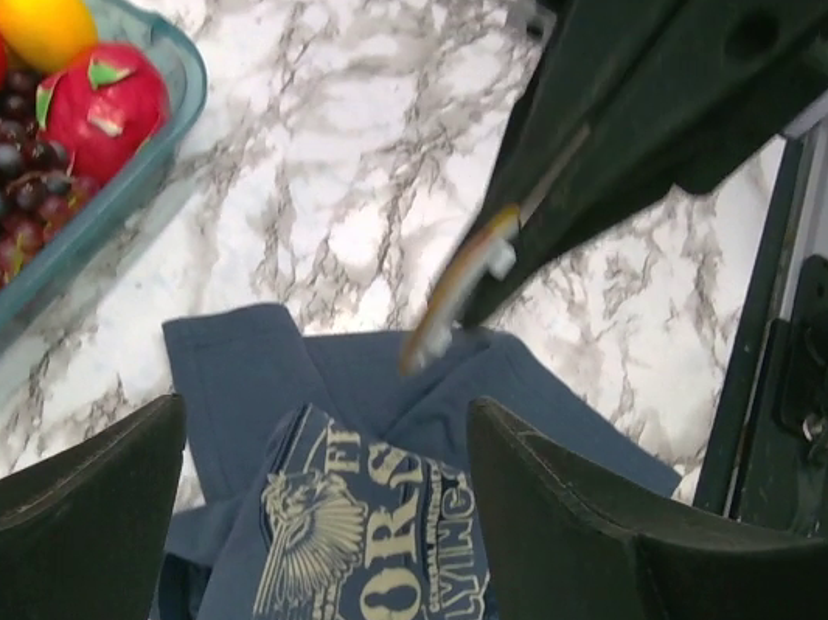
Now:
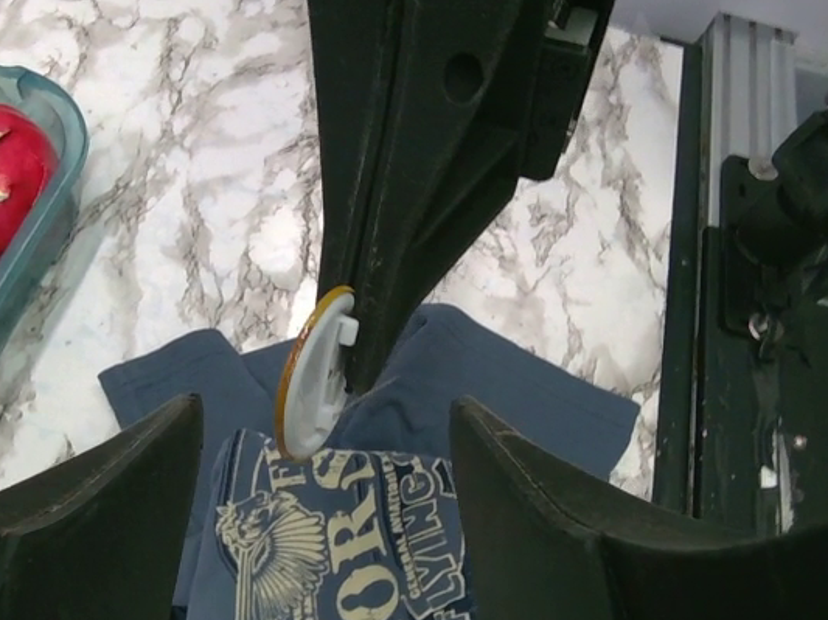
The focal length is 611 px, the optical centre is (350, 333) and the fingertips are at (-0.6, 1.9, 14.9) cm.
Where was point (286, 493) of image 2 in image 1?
[337, 477]
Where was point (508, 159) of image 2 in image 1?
[683, 165]
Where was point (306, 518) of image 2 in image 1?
[351, 506]
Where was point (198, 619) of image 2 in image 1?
[222, 579]
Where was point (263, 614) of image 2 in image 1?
[286, 591]
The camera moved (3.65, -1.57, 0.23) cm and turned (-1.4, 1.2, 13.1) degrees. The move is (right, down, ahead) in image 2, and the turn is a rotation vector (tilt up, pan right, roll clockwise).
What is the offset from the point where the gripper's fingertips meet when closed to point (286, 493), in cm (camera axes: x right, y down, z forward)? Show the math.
Match in image 1: (337, 477)
Lens distortion: small
With the camera's turn undone = (337, 477) rotated by (1.4, -1.2, -13.1) degrees = (356, 462)
Disparity in x = 356 - 286 = 70 px
Pixels from centre = 356 - 350 = 6 px
Depth = (focal length * move right - pixels from centre * move ahead) / disparity = (611 * 3.65 - 6 * 0.23) / 70 = (2230.15 - 1.38) / 70 = 2228.77 / 70 = 31.8 cm
Right of the camera = (x - centre x) * depth / focal length = (286 - 350) * 31.8 / 611 = -3.3 cm
Down from the camera = (y - centre y) * depth / focal length = (493 - 333) * 31.8 / 611 = 8.3 cm
From the fingertips = (right, down, depth) - fingertips = (-3.3, 8.3, 31.8) - (-0.6, 1.9, 14.9) = (-2.7, 6.4, 16.9) cm
Is that point where the fingertips would close? no
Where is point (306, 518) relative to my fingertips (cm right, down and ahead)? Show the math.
Match in image 1: (351, 506)
Lens distortion: small
With the camera's turn undone = (351, 506) rotated by (1.4, -1.2, -13.1) degrees = (376, 487)
Disparity in x = 376 - 306 = 70 px
Pixels from centre = 376 - 350 = 26 px
Depth = (focal length * move right - pixels from centre * move ahead) / disparity = (611 * 3.65 - 26 * 0.23) / 70 = (2230.15 - 5.98) / 70 = 2224.17 / 70 = 31.8 cm
Right of the camera = (x - centre x) * depth / focal length = (306 - 350) * 31.8 / 611 = -2.3 cm
Down from the camera = (y - centre y) * depth / focal length = (518 - 333) * 31.8 / 611 = 9.6 cm
From the fingertips = (right, down, depth) - fingertips = (-2.3, 9.6, 31.8) - (-0.6, 1.9, 14.9) = (-1.7, 7.7, 16.9) cm
Is that point where the fingertips would close? no
